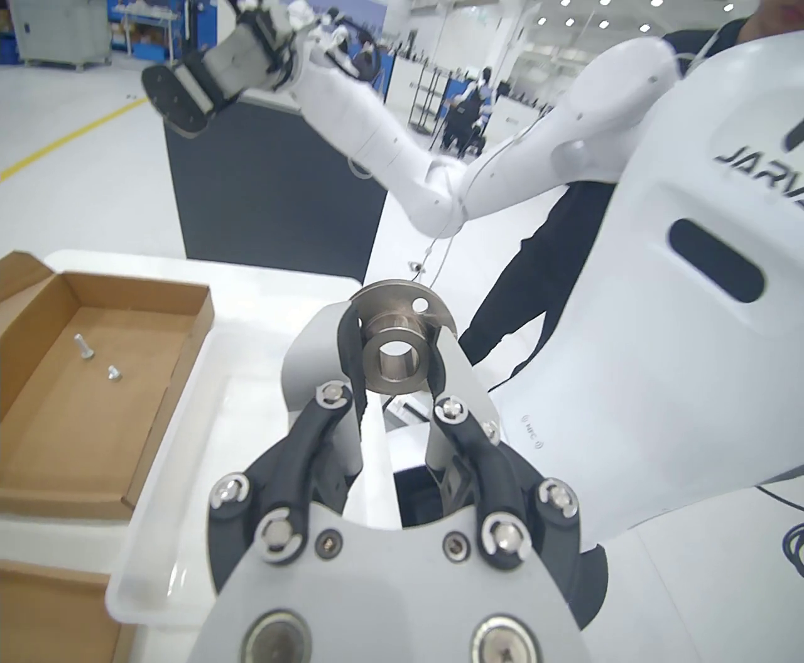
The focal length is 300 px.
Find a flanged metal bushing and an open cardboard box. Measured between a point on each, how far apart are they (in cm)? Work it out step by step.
Flanged metal bushing: at (403, 299), depth ≈ 13.5 cm
Open cardboard box: at (70, 433), depth ≈ 33.3 cm
Gap across the image ≈ 41.6 cm
Depth gap = 33.3 - 13.5 = 19.8 cm
Distance = √(gap across the image² + depth gap²) = √(41.6² + 19.8²) = 46.1 cm
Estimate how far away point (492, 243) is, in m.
3.053
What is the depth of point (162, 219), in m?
1.871
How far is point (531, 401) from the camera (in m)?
0.338
